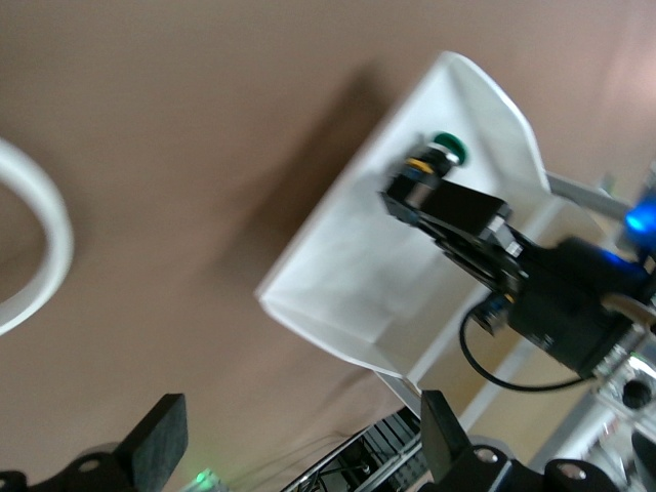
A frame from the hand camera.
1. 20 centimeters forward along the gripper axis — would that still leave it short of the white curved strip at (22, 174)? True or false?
False.
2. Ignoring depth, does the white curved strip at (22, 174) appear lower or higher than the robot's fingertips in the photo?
Higher.
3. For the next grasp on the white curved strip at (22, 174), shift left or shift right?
Left.
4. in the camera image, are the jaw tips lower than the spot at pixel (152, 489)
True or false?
False.
